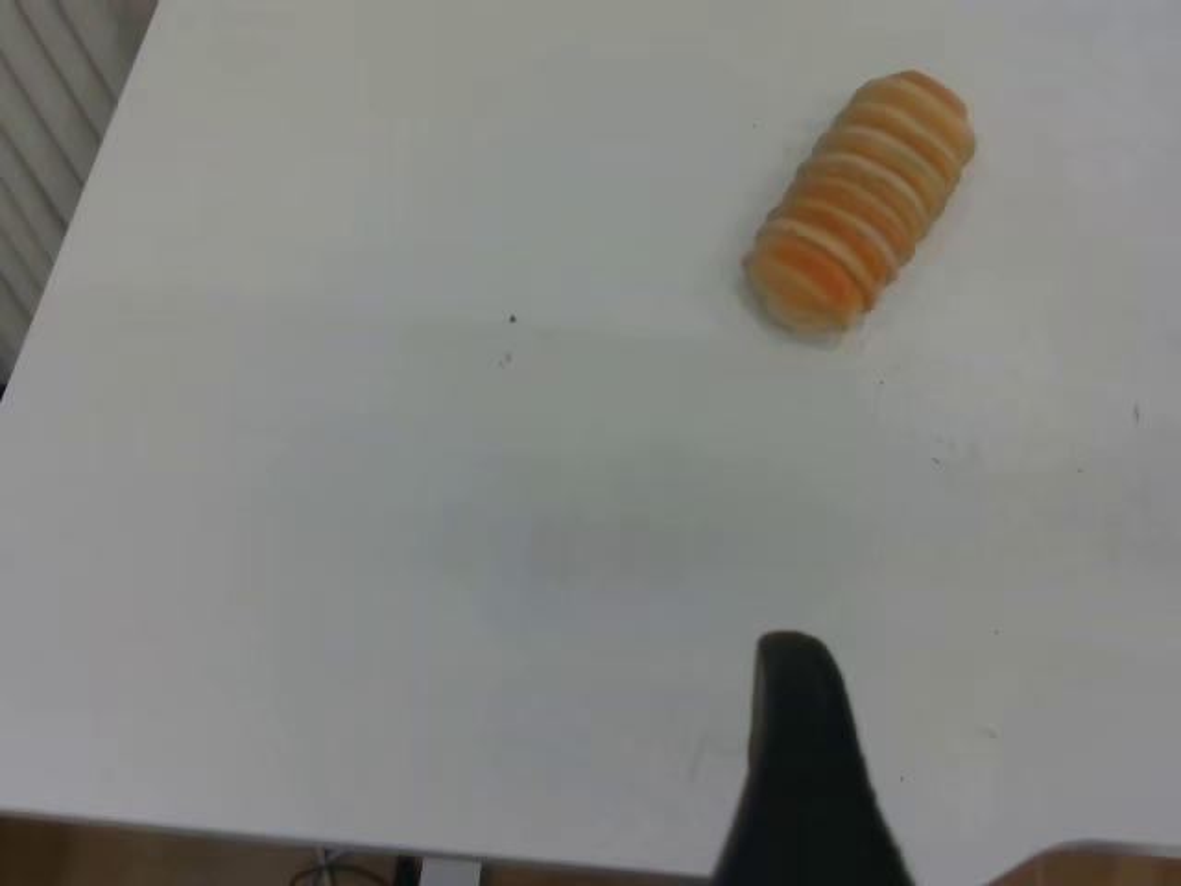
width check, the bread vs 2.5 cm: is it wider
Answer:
Yes
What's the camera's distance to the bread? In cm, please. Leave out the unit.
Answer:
49.8
